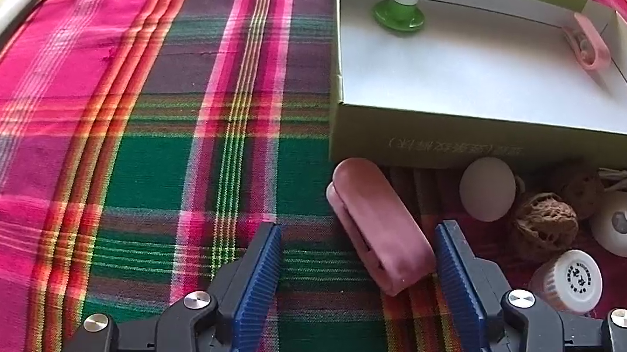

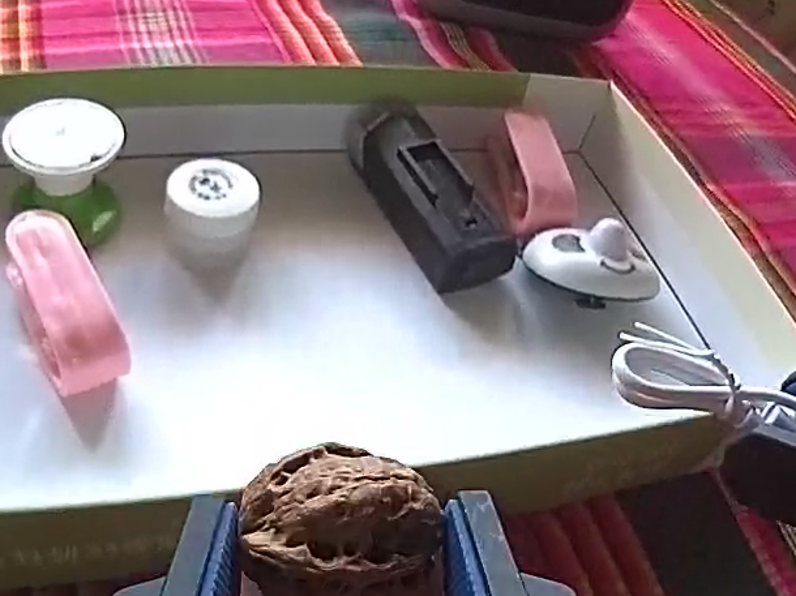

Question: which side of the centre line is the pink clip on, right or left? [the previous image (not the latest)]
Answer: Right

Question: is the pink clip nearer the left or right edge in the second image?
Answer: Left

